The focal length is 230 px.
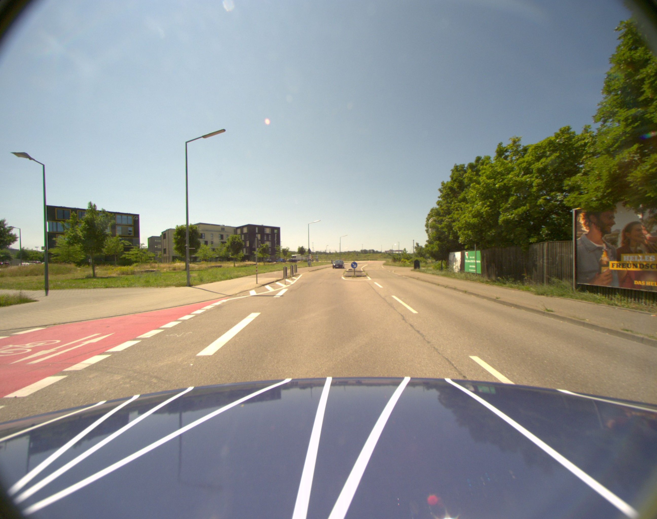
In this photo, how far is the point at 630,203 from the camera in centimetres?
539

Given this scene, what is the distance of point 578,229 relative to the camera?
793 cm

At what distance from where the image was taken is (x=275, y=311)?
7.48m

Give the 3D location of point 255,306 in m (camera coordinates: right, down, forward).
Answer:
(-2.73, 1.62, 8.48)

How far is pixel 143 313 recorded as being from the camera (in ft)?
25.3

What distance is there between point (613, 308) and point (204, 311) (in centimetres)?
1212

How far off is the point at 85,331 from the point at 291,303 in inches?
220

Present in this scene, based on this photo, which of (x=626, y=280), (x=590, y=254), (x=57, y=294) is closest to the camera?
(x=626, y=280)

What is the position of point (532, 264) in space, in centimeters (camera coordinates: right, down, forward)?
(897, 12, 1023)

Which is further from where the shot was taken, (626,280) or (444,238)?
(444,238)

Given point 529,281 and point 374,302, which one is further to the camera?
point 529,281

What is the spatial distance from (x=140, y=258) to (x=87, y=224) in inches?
1649

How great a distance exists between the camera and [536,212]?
977 cm

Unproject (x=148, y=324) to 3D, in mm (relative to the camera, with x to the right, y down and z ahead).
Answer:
(-4942, 1692, 6273)

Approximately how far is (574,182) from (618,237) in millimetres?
2081

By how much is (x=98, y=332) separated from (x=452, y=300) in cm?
1100

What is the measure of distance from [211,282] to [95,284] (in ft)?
26.3

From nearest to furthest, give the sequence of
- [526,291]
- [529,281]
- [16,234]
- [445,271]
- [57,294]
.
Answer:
[526,291]
[529,281]
[57,294]
[445,271]
[16,234]

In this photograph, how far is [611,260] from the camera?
6994 millimetres

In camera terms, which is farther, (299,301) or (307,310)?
(299,301)

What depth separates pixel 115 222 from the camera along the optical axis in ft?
77.5

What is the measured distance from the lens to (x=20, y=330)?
602 cm

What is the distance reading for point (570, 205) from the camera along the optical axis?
7.35 meters
